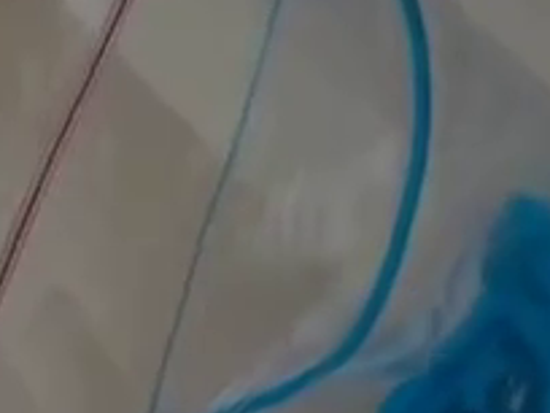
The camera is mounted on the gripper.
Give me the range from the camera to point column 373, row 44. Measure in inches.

12.3 in

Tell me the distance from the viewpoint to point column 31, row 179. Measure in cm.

38.7 cm

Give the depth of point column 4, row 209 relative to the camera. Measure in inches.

15.5 in

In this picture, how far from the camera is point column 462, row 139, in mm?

287 mm

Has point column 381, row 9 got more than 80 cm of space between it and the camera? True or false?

false

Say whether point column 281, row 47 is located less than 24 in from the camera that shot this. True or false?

true

